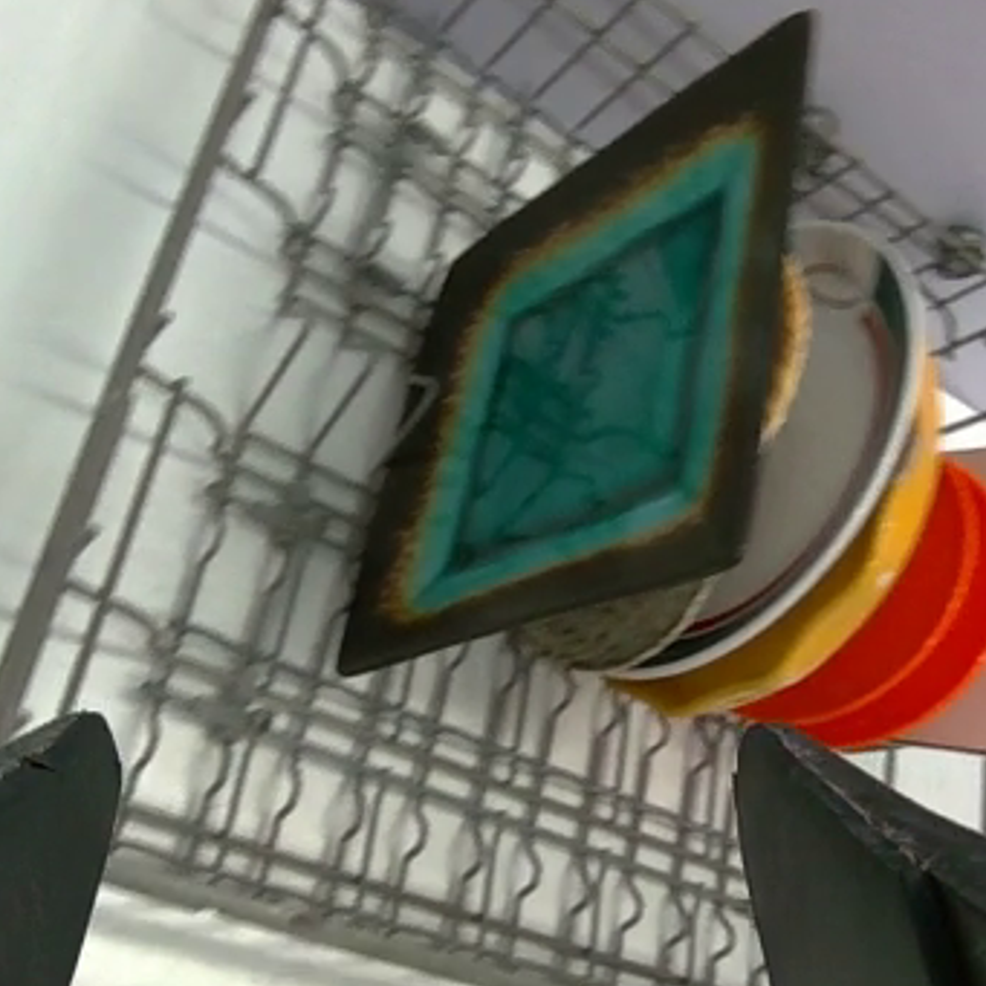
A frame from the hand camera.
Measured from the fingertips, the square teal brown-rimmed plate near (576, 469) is 25.3 cm away.
